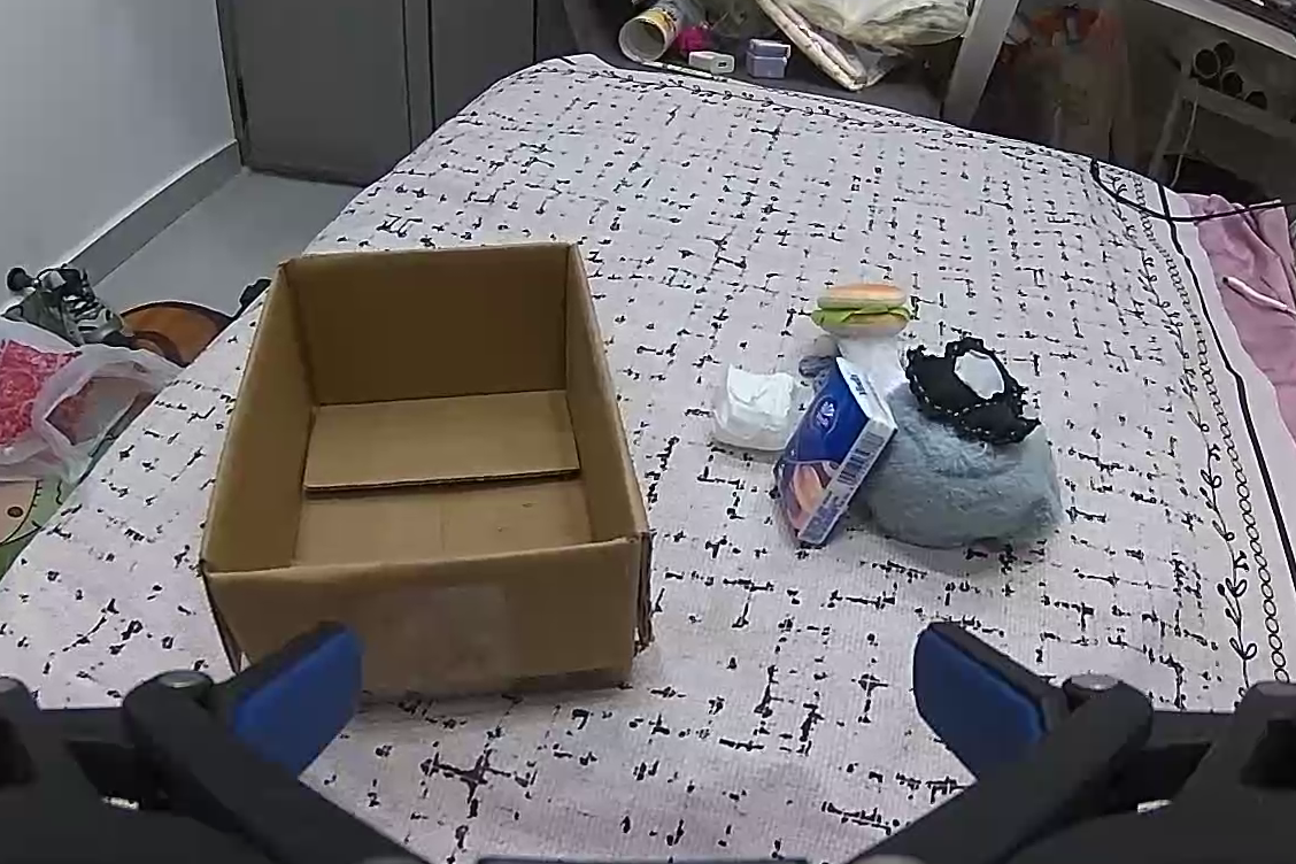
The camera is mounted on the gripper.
Input: Were the blue tissue pack at 843,429 exchanged with an item placed at the very middle of the picture, in which direction, right or left, would the blue tissue pack at 843,429 be carried?
Output: Left
Input: Which side of centre would the brown cardboard box at 422,480 appear on in a copy of this photo wrongly mirrored left-to-right twice, right or left?
Output: Left
